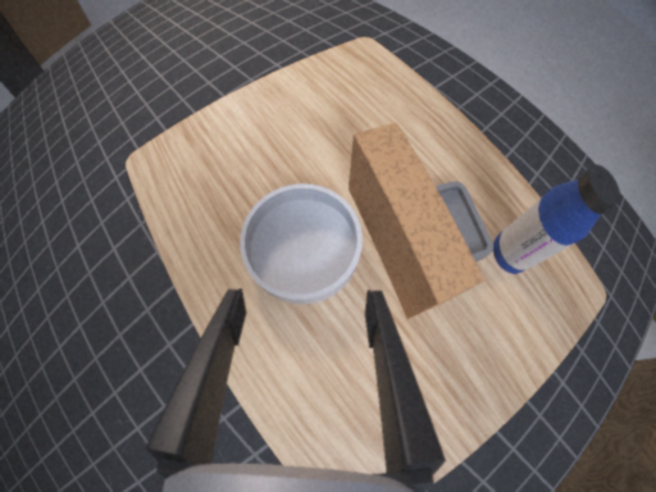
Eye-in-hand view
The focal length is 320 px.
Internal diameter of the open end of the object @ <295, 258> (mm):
90mm
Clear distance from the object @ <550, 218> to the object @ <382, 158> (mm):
67mm
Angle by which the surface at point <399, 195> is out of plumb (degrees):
90°
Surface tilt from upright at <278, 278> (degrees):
90°
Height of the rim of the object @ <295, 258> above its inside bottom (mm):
21mm
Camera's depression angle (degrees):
71°
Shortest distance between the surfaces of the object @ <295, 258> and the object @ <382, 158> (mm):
9mm
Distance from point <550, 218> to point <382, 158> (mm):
127mm
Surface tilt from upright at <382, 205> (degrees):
0°
